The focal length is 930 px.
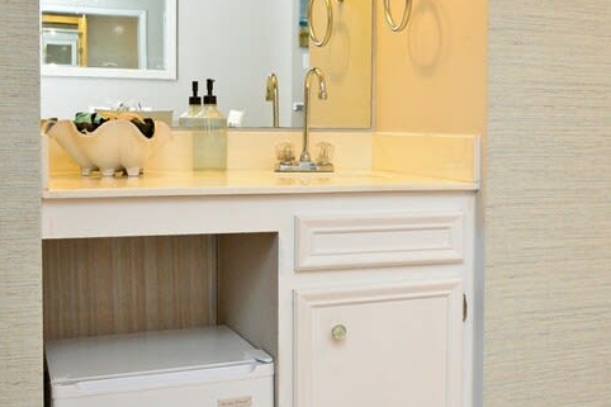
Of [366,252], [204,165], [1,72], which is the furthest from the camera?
[204,165]

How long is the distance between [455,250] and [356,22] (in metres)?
0.91

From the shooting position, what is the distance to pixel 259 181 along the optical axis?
7.76 ft

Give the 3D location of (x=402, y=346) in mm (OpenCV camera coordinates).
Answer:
(240, 348, 2258)

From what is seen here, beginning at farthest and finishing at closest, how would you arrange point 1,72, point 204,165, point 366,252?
point 204,165 → point 366,252 → point 1,72

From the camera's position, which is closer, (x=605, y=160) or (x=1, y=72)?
(x=1, y=72)

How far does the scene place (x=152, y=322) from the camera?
2.60 m

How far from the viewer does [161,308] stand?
8.55 ft

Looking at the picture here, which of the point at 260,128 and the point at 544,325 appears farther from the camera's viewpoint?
the point at 260,128

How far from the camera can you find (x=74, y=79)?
2.58m

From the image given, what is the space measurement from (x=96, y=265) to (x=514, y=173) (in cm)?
111

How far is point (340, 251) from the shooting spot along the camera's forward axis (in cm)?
221

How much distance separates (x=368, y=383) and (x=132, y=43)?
1.14m

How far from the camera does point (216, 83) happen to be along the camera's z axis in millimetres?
2727

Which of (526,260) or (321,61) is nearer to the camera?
(526,260)

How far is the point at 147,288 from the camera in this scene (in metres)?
2.58

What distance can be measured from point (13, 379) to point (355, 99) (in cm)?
136

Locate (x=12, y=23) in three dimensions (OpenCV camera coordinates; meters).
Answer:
(-0.56, -0.35, 1.89)

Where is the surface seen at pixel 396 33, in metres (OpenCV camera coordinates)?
(0.27, -0.51, 2.73)

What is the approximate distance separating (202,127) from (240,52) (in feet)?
0.89

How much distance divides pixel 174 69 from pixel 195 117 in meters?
0.16

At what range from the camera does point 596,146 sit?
232 cm

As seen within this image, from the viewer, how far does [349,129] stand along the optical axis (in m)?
2.87
